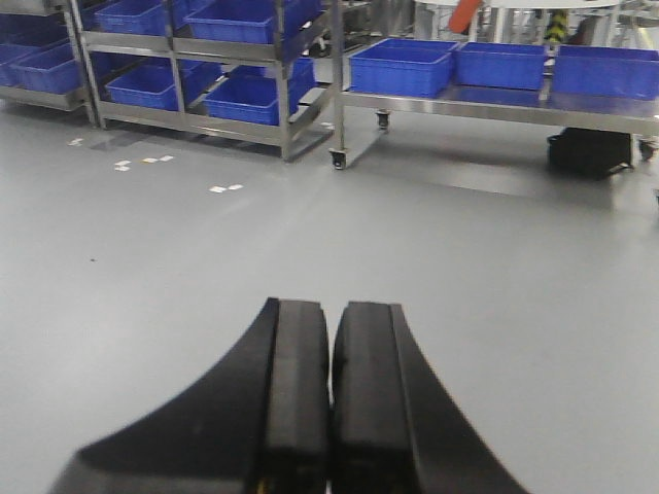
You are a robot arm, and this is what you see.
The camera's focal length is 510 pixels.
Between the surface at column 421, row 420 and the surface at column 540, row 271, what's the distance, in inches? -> Approximately 71.2 in.
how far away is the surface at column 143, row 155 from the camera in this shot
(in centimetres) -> Somewhere near 269.8 cm.
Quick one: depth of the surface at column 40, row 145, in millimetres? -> 2850 mm.
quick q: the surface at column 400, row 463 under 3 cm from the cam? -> No.
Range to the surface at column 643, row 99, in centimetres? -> It's 210.3 cm away.
